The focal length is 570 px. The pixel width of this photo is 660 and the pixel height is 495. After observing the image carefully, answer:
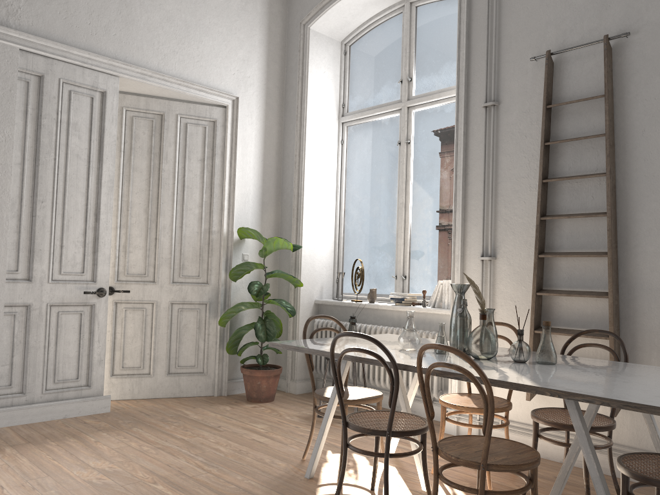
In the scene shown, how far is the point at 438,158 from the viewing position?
207 inches

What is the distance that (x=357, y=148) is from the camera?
6004mm

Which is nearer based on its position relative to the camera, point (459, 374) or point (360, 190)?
point (459, 374)

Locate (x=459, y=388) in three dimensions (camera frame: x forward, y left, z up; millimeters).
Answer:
(4364, -987, -1043)

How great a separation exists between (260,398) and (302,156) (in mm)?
2420

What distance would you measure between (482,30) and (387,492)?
11.3 feet

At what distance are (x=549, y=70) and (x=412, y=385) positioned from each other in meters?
2.34

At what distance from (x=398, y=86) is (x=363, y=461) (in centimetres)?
361

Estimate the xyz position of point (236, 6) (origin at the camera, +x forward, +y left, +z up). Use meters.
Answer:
(5.68, 0.93, 2.45)

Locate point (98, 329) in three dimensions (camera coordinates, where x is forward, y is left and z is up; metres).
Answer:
(4.72, 1.91, -0.63)

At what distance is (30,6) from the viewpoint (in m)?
4.36

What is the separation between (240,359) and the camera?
18.6 ft

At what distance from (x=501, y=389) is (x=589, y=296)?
966mm

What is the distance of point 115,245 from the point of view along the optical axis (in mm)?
5199

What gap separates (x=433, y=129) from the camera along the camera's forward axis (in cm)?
532

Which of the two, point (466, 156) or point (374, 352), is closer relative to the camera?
point (374, 352)

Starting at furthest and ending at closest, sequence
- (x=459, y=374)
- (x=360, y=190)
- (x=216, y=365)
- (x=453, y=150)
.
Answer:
1. (x=360, y=190)
2. (x=216, y=365)
3. (x=453, y=150)
4. (x=459, y=374)

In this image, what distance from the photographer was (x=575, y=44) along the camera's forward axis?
389 cm

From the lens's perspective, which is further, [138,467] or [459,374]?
[138,467]

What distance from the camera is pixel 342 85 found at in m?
6.16

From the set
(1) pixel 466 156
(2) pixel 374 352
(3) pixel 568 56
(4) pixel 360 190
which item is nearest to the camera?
(2) pixel 374 352

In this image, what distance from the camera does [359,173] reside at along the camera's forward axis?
19.6 ft

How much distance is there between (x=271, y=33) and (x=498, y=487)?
480 centimetres
